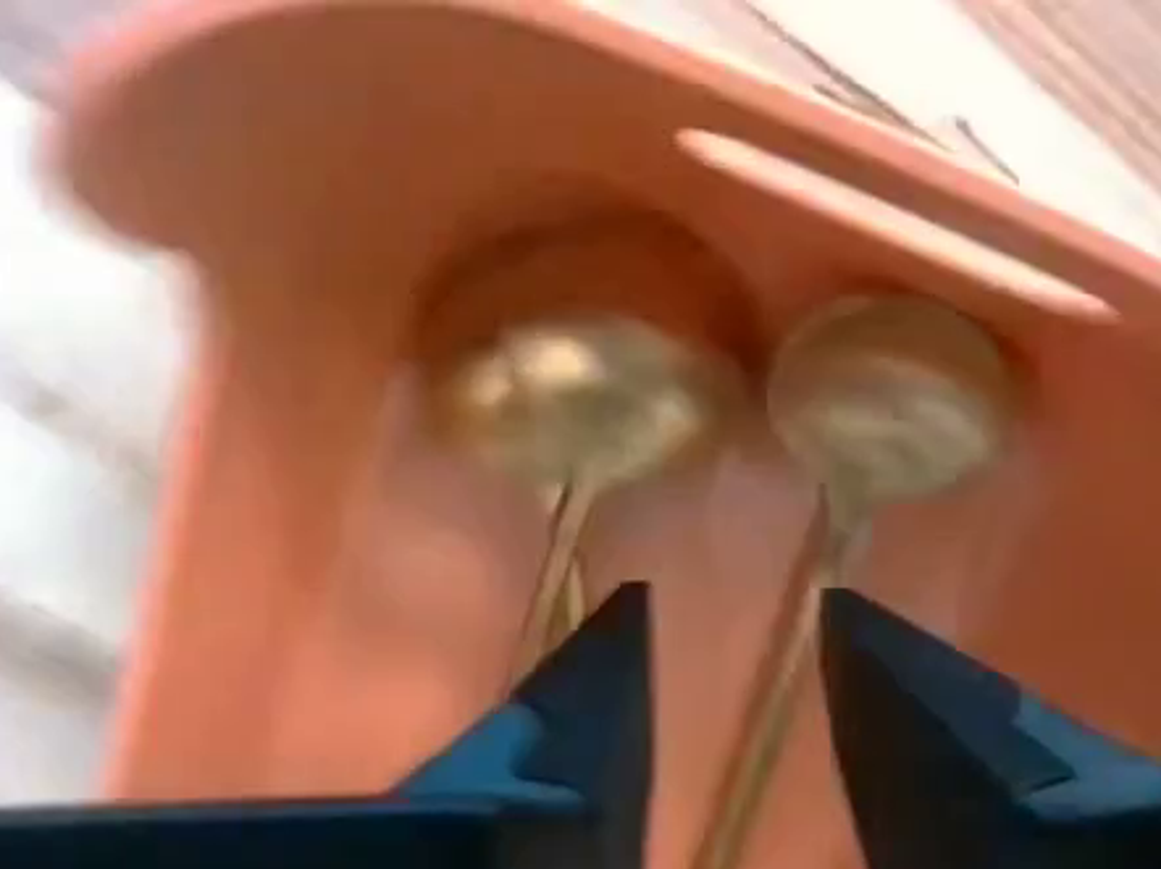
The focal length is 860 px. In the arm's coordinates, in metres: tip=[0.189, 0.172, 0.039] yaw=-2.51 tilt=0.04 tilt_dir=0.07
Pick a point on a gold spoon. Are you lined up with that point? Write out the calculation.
Gold spoon: at (886, 381)
Going straight down, the gripper lands at: (743, 481)
Error right in the picture ≈ 0.020 m
Error up in the picture ≈ 0.024 m
Picture right, in the arm's axes = (cos(yaw), sin(yaw)) = (cos(-2.51), sin(-2.51)) = (-0.807, -0.590)
Picture up, in the arm's axes = (-sin(yaw), cos(yaw)) = (0.590, -0.807)
Move = error right · picture right + error up · picture up = 0.020 · (-0.807, -0.590) + 0.024 · (0.590, -0.807) = (-0.002, -0.031) m
Target = tip + move = (0.189, 0.172) + (-0.002, -0.031) = (0.187, 0.141) m
Distance to move = √((-0.002)² + (-0.031)²) = 0.031 m
Lined up (within 0.02 m)? 0.031 ≥ 0.02, so no
